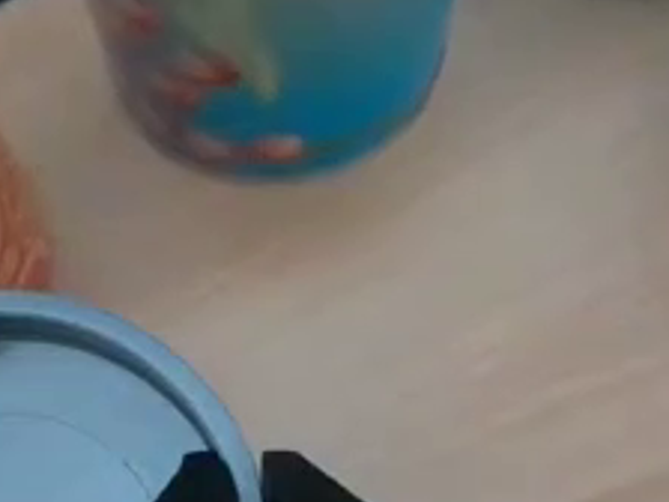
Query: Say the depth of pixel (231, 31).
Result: 13.9 cm.
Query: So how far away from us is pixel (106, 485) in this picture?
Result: 10.5 cm.
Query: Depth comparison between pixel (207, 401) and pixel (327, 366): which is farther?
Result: Pixel (327, 366).
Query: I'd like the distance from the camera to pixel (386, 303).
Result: 17.4 cm.
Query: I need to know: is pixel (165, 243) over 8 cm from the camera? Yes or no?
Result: Yes.
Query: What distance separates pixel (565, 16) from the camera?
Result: 19.7 cm.
